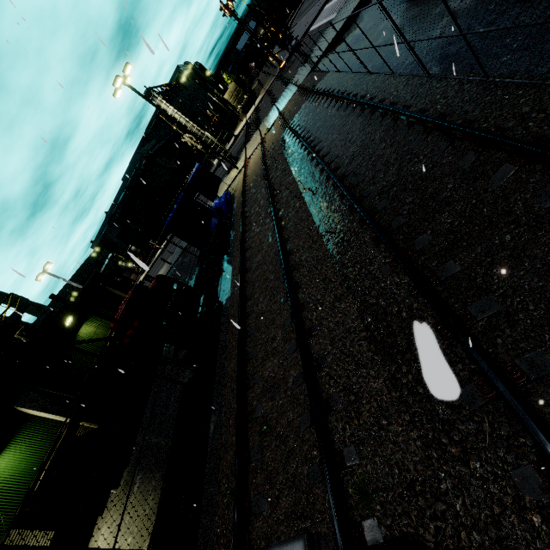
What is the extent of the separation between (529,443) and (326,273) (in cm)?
423

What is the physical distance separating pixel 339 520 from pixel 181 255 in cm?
2604

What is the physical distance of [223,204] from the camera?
21.7m

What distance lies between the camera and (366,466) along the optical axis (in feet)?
11.3

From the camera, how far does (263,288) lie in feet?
27.2

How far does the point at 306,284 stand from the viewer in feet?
21.4

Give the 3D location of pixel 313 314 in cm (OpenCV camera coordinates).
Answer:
(80, 83, 573)

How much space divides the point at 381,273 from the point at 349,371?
1799 millimetres

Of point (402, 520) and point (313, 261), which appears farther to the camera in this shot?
point (313, 261)

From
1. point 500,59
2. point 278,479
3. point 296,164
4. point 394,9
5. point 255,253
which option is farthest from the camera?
point 394,9

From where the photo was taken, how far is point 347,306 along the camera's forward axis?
521 cm

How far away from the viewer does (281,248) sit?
8.09 metres

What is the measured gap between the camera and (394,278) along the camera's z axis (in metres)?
4.52

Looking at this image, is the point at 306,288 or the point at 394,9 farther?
the point at 394,9

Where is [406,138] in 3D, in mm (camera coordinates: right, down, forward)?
(2928, -3043, 6145)

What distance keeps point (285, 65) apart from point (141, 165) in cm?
2630

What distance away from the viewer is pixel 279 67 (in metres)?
36.3

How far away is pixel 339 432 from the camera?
3945 millimetres

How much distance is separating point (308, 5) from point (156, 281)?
6956cm

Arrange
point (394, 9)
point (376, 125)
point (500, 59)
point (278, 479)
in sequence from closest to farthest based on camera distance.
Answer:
point (278, 479)
point (500, 59)
point (376, 125)
point (394, 9)

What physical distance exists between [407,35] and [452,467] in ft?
42.2

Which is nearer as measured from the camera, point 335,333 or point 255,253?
point 335,333

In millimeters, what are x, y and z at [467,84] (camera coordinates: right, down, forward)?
(3867, -3815, 5512)
